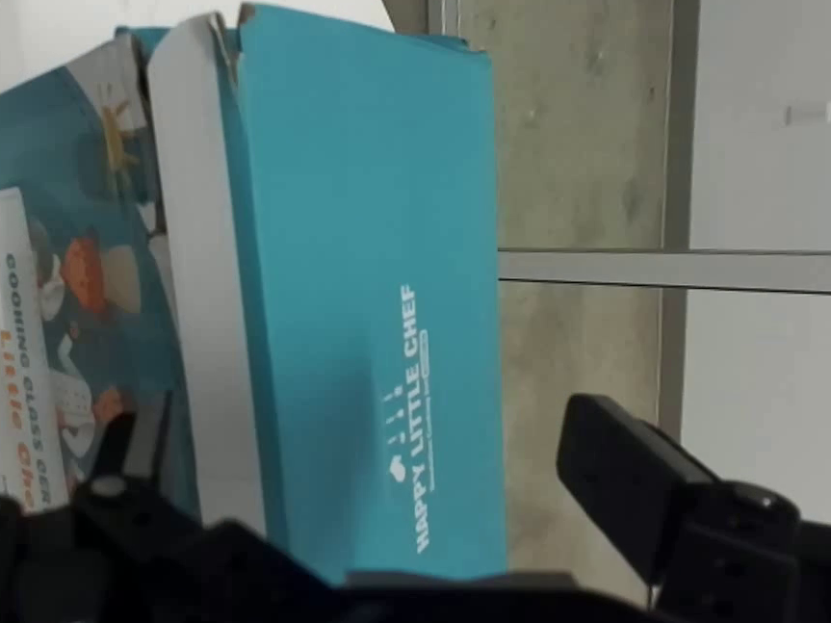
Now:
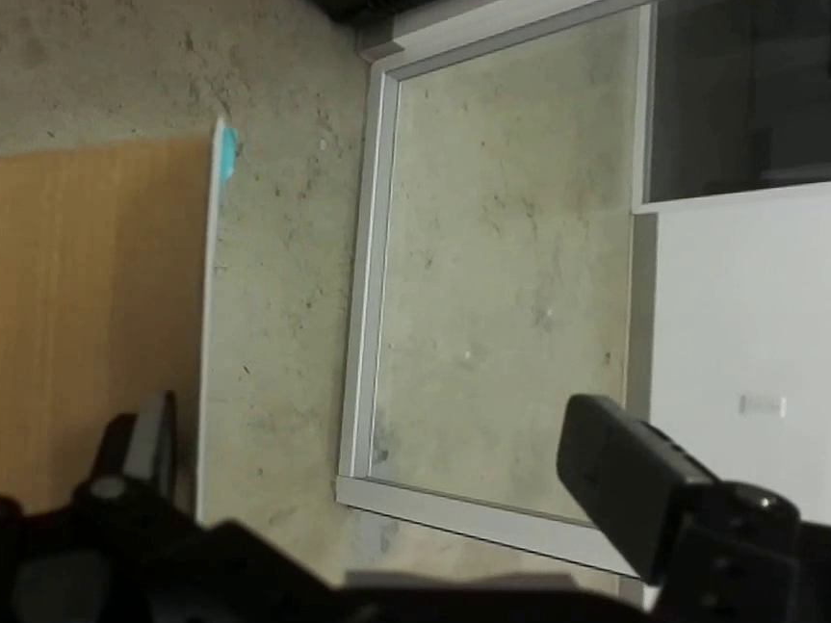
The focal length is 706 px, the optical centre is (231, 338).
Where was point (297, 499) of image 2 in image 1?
hidden
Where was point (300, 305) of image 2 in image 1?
hidden
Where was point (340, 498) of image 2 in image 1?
hidden
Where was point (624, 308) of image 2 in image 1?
[666, 37]
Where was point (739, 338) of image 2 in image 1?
[788, 49]
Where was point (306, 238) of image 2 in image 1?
hidden
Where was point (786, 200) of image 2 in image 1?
out of view
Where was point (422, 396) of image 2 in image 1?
[495, 163]
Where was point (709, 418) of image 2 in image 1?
[755, 137]
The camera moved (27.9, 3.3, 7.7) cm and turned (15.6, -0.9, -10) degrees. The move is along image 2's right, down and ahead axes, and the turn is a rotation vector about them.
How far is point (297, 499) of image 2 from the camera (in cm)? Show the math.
Same point in image 1: hidden, so can't triangulate
Estimated depth ≈ 163.2 cm
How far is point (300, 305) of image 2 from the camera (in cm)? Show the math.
Same point in image 1: hidden, so can't triangulate
Estimated depth ≈ 162.5 cm
